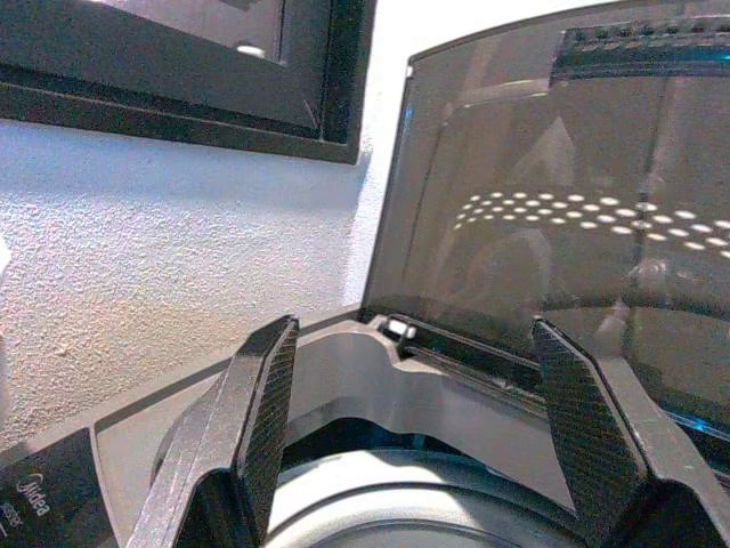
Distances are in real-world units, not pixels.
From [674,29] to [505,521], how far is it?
0.405 m

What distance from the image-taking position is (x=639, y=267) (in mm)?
331

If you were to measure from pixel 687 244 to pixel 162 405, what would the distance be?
360 millimetres

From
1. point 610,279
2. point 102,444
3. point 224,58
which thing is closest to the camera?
point 102,444

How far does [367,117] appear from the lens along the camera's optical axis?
63.7cm

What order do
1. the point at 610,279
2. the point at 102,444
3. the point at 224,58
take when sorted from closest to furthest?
the point at 102,444
the point at 610,279
the point at 224,58

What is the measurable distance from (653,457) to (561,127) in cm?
34.9

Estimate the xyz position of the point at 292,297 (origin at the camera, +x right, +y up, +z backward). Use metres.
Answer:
(-0.099, -0.039, -0.631)

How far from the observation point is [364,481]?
41.9cm

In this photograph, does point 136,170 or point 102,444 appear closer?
point 102,444

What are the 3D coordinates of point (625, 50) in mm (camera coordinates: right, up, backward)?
(190, 159, -336)

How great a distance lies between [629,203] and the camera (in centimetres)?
33.6

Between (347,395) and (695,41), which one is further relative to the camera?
(347,395)

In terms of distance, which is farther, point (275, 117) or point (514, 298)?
point (275, 117)

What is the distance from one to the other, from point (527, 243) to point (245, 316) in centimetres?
34.8

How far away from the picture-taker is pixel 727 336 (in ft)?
0.977

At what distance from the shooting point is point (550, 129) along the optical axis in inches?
14.69

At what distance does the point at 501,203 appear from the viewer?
0.394 m

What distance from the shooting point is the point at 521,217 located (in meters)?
0.383

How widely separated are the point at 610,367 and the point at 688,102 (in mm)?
318

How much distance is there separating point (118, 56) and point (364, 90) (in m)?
0.303

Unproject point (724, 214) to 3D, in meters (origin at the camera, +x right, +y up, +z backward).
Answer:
(0.234, 0.036, -0.300)

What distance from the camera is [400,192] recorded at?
452 millimetres
